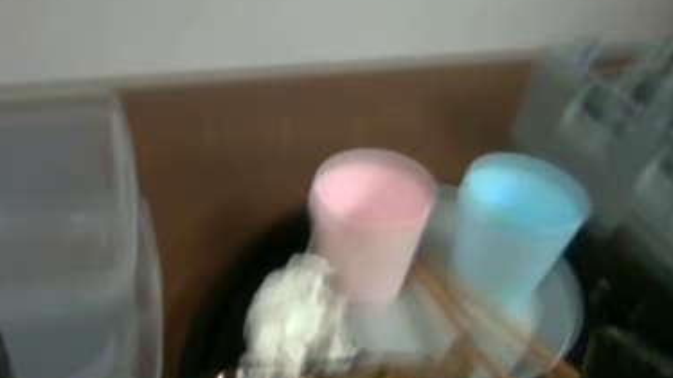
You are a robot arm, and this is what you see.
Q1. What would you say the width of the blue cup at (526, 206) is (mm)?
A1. 72 mm

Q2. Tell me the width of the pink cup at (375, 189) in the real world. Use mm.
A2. 70 mm

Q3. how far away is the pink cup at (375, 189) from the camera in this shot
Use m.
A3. 0.406 m

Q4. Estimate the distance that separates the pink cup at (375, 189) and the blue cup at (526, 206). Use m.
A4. 0.108 m

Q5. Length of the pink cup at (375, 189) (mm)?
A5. 98 mm

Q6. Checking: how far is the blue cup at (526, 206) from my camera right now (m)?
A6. 0.410 m

